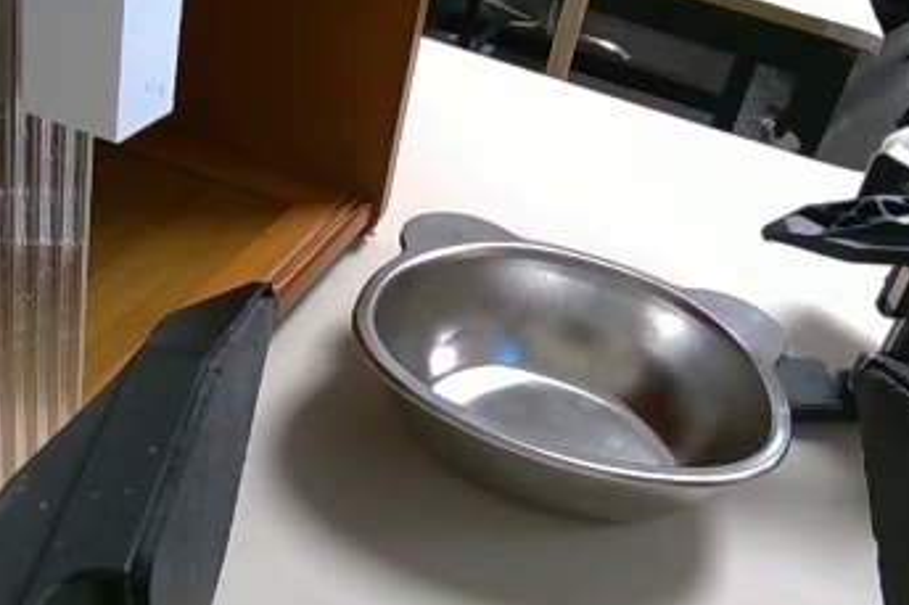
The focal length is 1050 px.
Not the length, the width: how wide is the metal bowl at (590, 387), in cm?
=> 14 cm wide.
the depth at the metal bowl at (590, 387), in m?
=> Roughly 0.40 m.
